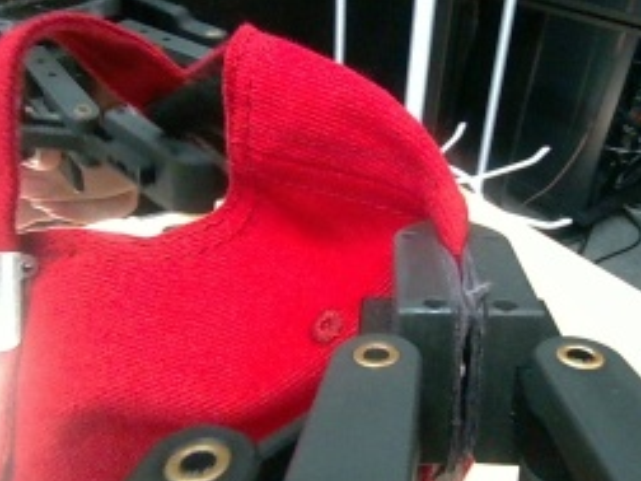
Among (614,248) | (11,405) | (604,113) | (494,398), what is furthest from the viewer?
(614,248)

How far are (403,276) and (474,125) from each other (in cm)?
184.8

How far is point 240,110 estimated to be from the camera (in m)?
0.133

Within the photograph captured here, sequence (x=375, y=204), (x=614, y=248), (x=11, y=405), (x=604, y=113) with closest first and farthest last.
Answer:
1. (x=11, y=405)
2. (x=375, y=204)
3. (x=604, y=113)
4. (x=614, y=248)

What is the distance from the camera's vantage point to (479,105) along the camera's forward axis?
1785 millimetres

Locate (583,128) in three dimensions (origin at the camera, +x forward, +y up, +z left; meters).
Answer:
(1.646, 0.352, -0.826)

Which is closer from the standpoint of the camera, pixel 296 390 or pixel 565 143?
pixel 296 390

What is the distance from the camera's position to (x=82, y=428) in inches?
4.47

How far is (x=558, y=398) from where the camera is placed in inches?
2.42

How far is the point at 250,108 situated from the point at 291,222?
29 mm

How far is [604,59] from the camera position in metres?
1.529

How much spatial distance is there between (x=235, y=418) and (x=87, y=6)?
18.3 centimetres

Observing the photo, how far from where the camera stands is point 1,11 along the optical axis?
217 mm

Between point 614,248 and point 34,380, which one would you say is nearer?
point 34,380

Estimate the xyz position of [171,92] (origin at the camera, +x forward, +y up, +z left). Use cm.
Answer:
(18.6, 4.8, 4.7)

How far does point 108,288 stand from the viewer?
0.122m

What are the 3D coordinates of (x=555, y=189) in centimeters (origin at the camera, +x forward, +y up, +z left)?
(178.5, 17.2, -79.5)

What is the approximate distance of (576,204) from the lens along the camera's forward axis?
1.760m

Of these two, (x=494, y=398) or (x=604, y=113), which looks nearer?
(x=494, y=398)

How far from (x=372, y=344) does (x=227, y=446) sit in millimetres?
23

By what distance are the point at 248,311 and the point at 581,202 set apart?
184.4cm

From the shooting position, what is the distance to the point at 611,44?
4.924ft

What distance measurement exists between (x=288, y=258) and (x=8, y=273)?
0.058 m
